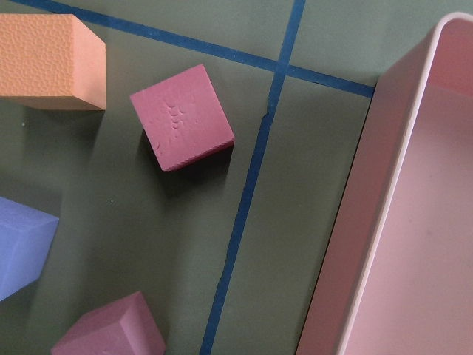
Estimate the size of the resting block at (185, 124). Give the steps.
Physical size ≈ 6.0 cm
Edge pixels: (166, 79), (200, 158)
Size in pixels = √((200 - 166)² + (158 - 79)²) = 86 px
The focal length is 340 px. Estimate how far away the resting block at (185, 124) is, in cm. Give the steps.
Depth = focal length × physical size / size in pixels = 340 × 6.0 / 86 = 23.7 cm
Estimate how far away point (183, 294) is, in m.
0.305
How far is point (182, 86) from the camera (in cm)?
24.3
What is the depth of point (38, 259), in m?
0.285
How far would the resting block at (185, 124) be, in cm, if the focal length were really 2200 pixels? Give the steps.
Depth = focal length × physical size / size in pixels = 2200 × 6.0 / 86 = 153.5 cm
